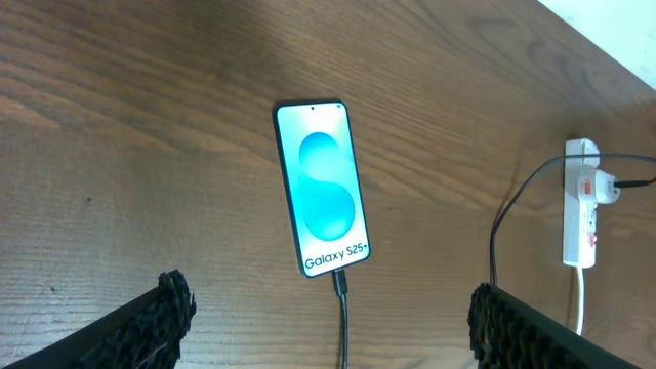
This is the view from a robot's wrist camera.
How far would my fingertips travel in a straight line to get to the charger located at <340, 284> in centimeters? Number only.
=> 23.3
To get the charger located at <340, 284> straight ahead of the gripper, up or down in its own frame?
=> down
